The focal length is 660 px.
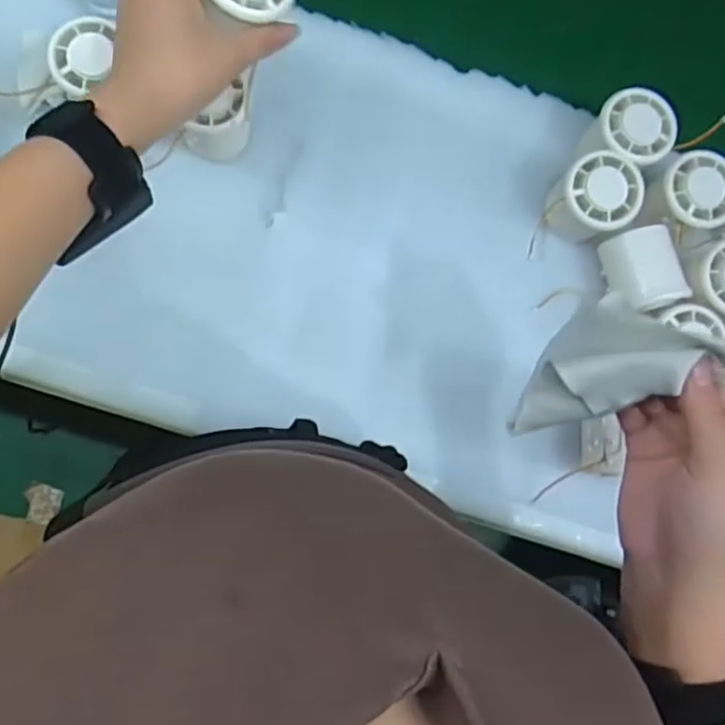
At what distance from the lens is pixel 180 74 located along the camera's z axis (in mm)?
339

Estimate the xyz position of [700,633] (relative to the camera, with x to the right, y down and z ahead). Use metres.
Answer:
(0.155, 0.124, 0.302)

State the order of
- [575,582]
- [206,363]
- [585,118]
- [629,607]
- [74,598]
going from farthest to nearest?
[585,118]
[206,363]
[575,582]
[629,607]
[74,598]

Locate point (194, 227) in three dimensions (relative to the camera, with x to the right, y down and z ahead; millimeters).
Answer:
(-121, -98, 477)

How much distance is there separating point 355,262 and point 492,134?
0.495ft

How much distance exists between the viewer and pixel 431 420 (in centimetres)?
49.2

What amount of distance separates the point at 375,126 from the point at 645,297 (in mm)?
236

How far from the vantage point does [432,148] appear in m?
0.510

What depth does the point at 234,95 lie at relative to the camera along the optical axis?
448 mm

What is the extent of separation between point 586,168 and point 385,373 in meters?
0.204

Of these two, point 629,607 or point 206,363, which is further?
point 206,363

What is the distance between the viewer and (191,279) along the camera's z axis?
1.569 ft

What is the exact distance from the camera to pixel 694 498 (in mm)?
294

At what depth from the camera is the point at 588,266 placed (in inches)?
19.93

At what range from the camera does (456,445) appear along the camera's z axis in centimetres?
49.1

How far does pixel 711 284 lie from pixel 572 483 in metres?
0.174

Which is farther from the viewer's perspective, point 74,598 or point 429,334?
point 429,334

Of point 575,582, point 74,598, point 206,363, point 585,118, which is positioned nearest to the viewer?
point 74,598

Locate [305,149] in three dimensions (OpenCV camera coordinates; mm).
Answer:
(-43, -159, 494)

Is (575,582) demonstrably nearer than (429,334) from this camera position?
Yes

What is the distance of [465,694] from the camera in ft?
0.585

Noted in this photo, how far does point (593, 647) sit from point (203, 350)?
33.2 centimetres

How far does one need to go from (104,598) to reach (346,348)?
13.50 inches
